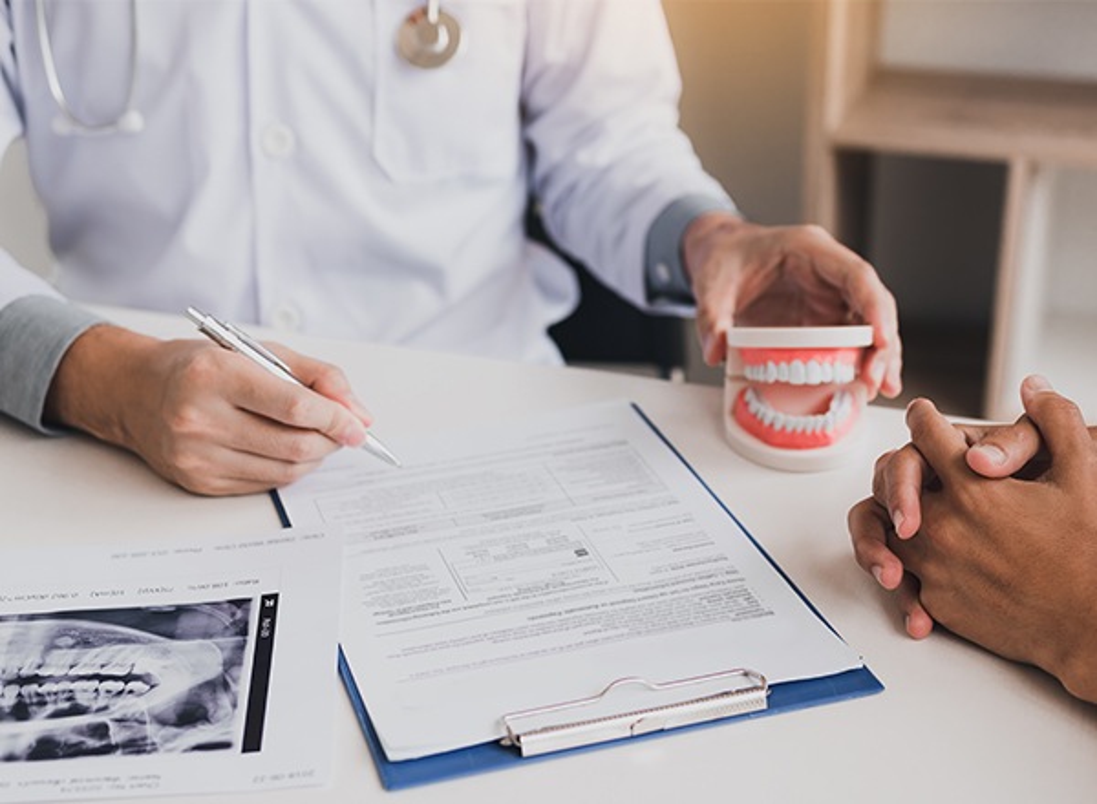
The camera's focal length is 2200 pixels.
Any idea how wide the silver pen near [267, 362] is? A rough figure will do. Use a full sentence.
In reality, the silver pen near [267, 362] is 0.01 metres wide.
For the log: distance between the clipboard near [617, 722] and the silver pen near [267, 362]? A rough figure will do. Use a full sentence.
Between the clipboard near [617, 722] and the silver pen near [267, 362], the distance is 0.31 metres.
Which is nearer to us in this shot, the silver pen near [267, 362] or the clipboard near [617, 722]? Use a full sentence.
Looking at the silver pen near [267, 362] and the clipboard near [617, 722], what sits nearer the lens is the clipboard.
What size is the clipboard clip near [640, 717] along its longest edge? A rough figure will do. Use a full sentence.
The maximum extent of the clipboard clip near [640, 717] is roughly 0.12 metres.
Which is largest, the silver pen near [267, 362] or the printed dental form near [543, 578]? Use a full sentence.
Comparing the real dimensions of the silver pen near [267, 362] and the printed dental form near [543, 578], the bigger is the printed dental form.
